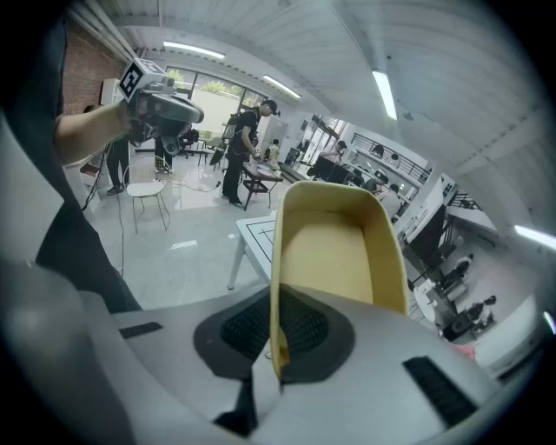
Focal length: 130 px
Question: Can you tell how far the spot at (198, 283) is from the camera? Round it.
Answer: approximately 1.0 m

Question: From the camera's viewpoint, is the spot at (337, 111) closer in than the spot at (190, 243)? Answer yes or no.
Answer: no

Question: What's the length of the vector from the spot at (190, 243) to the spot at (156, 188)? Round it.
Answer: approximately 0.7 m

Question: Judging from the image, how far is the spot at (291, 155) from the spot at (221, 253)? Round it.
Answer: approximately 5.5 m

Question: How far is the spot at (221, 253) from where the picture was taken? Round it.
Answer: approximately 1.4 m

Question: How far into the scene is the spot at (294, 119), counting from the camera? Round it.
Answer: approximately 4.6 m

Question: Of the spot at (291, 155) and the spot at (156, 188), which lies nearer to the camera?
Answer: the spot at (156, 188)

